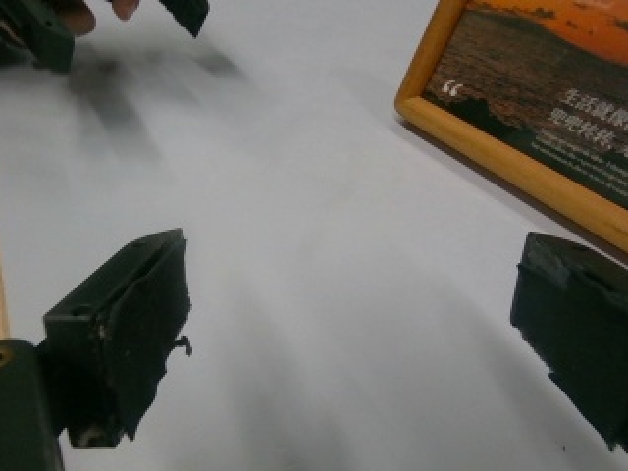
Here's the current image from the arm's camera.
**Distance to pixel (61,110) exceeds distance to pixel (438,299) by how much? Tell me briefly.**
It's 0.113 m deeper.

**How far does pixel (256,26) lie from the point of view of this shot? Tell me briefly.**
0.382 m from the camera.

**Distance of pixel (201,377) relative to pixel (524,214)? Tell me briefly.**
Just about 0.162 m.

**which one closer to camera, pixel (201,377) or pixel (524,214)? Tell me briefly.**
Pixel (201,377) is in front.

